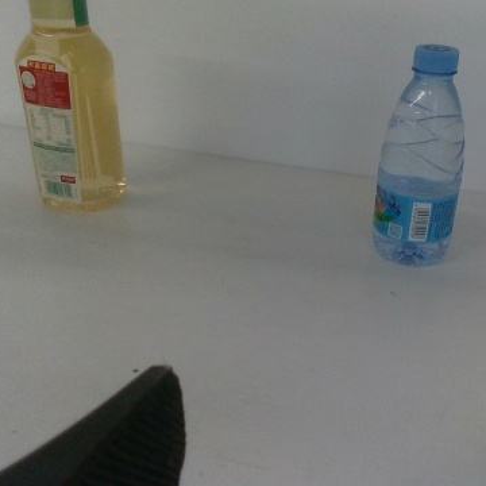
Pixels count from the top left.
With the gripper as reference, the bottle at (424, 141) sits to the right.
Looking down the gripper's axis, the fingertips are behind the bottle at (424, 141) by 34.5 cm.
